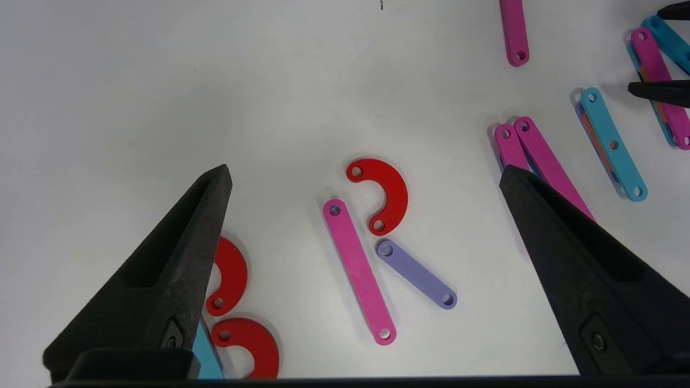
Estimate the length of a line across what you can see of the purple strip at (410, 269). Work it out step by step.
True size ≈ 9.1 cm
Opposite edges: (377, 242), (454, 305)
Size in the image = √((454 - 377)² + (305 - 242)²) = 99 px
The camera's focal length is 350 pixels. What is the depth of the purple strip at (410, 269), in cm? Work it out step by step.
Depth = focal length · true size / size in the image = 350 · 9.1 / 99 = 32.2 cm
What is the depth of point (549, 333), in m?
0.324
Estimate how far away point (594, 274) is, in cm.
7.8
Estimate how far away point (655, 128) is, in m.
0.347
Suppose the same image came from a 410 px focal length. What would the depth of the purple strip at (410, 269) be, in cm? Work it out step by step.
Depth = focal length · true size / size in the image = 410 · 9.1 / 99 = 37.7 cm
